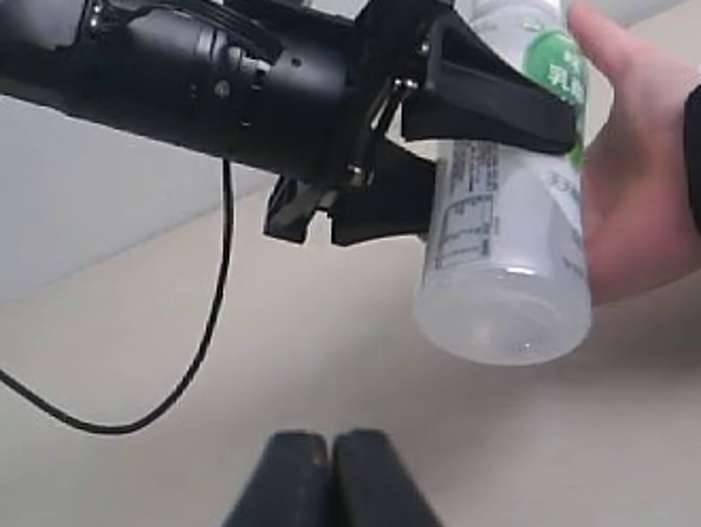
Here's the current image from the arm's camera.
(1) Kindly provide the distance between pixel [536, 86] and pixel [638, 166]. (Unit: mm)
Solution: 55 mm
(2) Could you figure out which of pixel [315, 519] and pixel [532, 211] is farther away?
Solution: pixel [532, 211]
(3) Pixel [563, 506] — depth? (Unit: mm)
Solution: 422 mm
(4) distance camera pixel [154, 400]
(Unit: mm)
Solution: 709 mm
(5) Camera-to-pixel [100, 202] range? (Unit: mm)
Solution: 936 mm
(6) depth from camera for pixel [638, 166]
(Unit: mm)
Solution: 408 mm
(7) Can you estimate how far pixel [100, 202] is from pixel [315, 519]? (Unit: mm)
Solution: 871 mm
